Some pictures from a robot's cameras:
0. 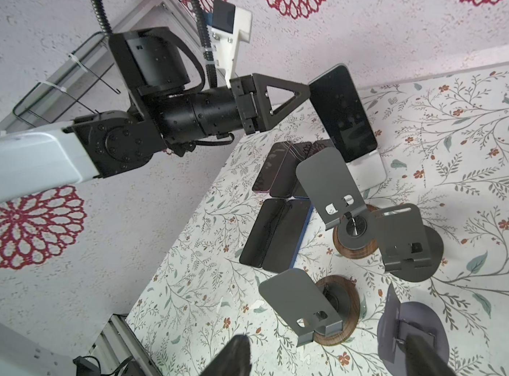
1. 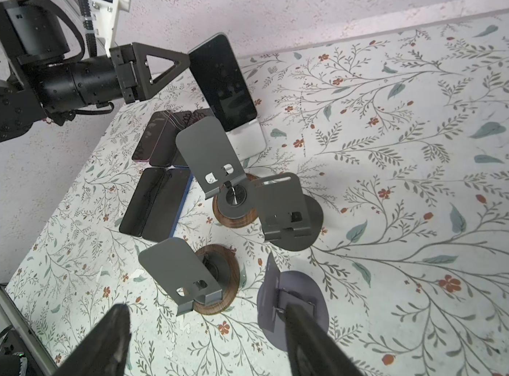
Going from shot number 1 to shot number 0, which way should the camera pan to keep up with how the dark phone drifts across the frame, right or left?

right

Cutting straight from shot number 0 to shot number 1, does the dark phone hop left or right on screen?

left

